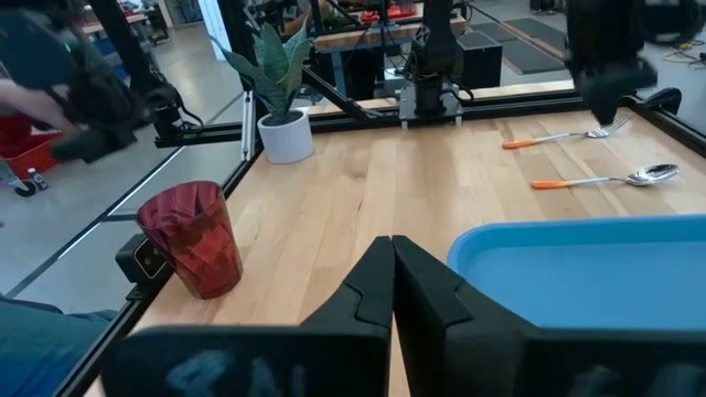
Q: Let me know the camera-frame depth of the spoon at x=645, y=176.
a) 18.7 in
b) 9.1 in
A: a)
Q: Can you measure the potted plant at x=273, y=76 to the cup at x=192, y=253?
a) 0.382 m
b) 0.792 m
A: a)
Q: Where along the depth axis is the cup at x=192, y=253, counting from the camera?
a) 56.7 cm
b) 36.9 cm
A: b)
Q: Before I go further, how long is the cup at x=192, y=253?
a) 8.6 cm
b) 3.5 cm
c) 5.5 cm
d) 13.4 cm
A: d)
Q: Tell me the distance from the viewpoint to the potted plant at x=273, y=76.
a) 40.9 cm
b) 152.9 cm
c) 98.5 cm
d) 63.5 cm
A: d)
